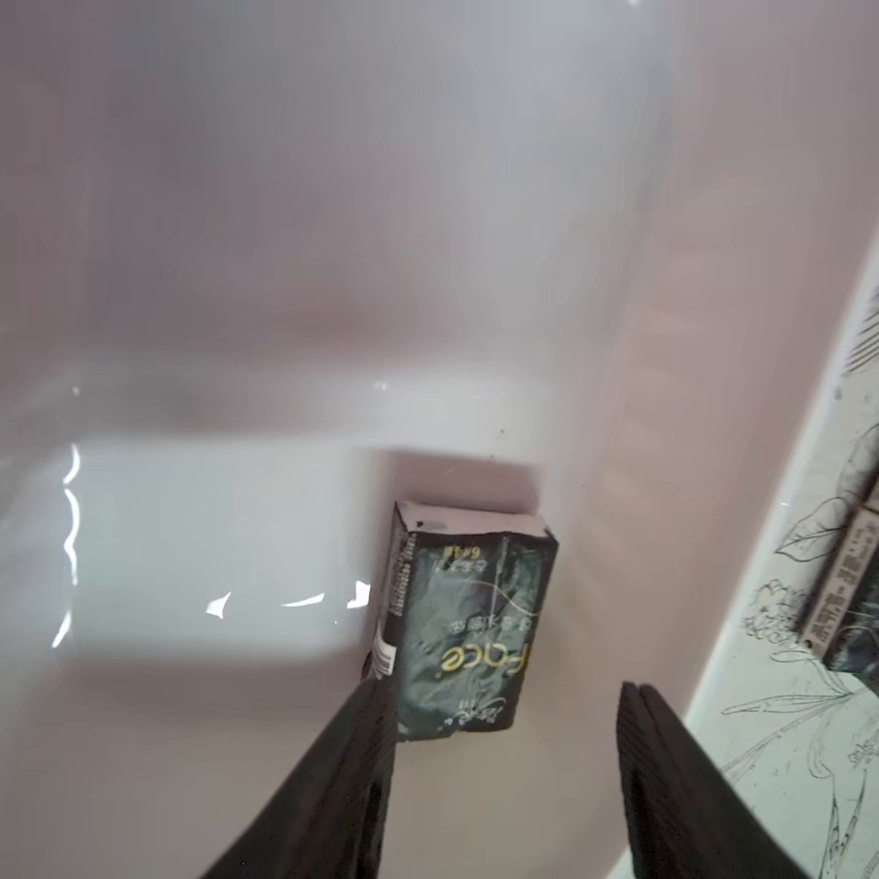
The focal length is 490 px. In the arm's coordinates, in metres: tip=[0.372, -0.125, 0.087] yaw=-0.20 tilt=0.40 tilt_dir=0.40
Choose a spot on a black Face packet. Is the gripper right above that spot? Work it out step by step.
Black Face packet: pixel (469, 631)
Going straight down, the gripper lands at: (459, 592)
Error right in the image ≈ 0.003 m
Error up in the image ≈ -0.013 m
Image right, in the arm's axes = (cos(yaw), sin(yaw)) = (cos(-0.20), sin(-0.20)) = (0.980, -0.199)
Image up, in the arm's axes = (-sin(yaw), cos(yaw)) = (0.199, 0.980)
Move = error right × image right + error up × image up = 0.003 × (0.980, -0.199) + (-0.013) × (0.199, 0.980) = (0.000, -0.013) m
New position = tip + move = (0.372, -0.125) + (0.000, -0.013) = (0.372, -0.138) m
Length of the move = √(0.000² + (-0.013)²) = 0.013 m
Lined up (within 0.02 m)? 0.013 < 0.02, so yes
